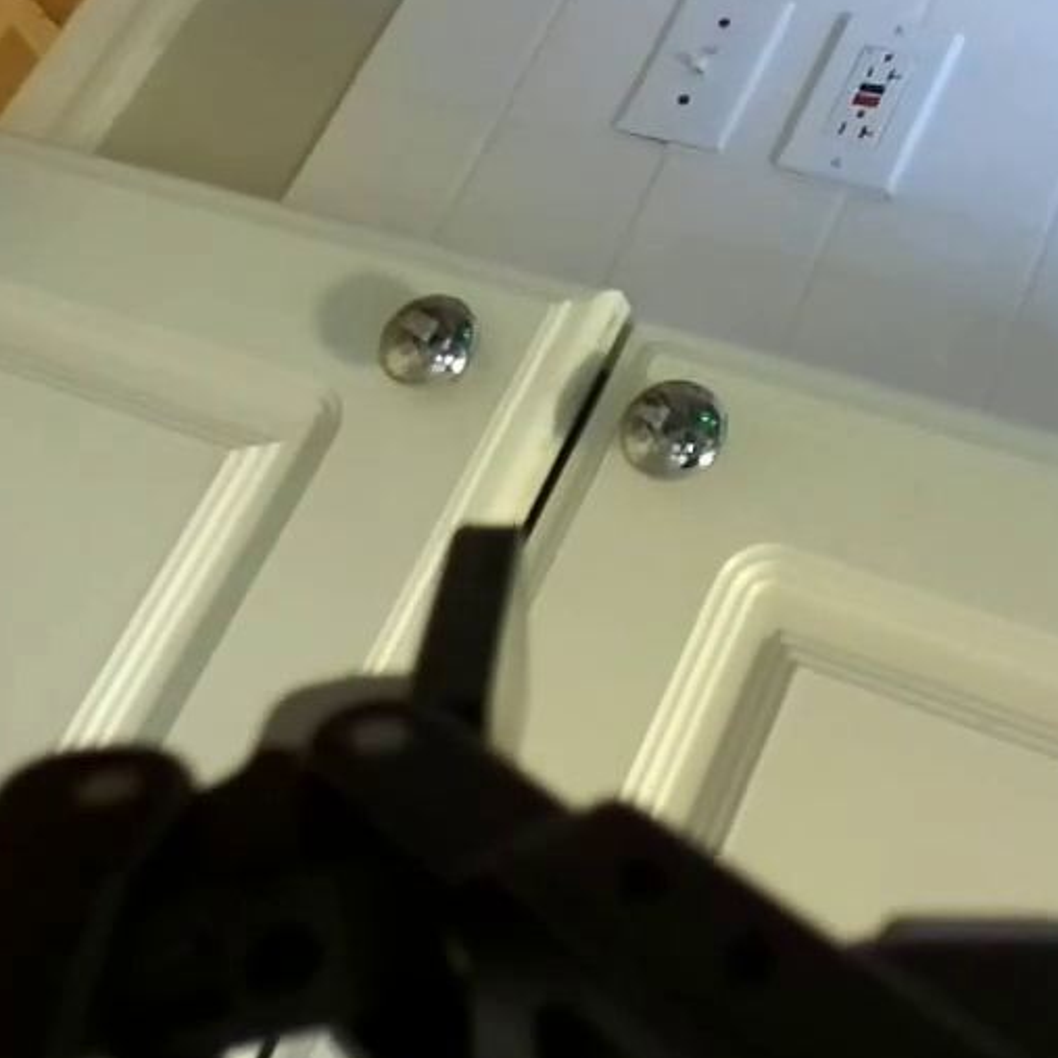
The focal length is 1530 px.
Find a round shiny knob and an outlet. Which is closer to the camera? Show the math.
Round shiny knob: pixel (670, 428), depth ≈ 42.0 cm
Outlet: pixel (883, 78), depth ≈ 85.2 cm
Compare the depths: 42.0 < 85.2
Closer to the camera: round shiny knob
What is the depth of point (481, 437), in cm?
42.9
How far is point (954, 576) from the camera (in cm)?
39.1
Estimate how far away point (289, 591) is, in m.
0.42
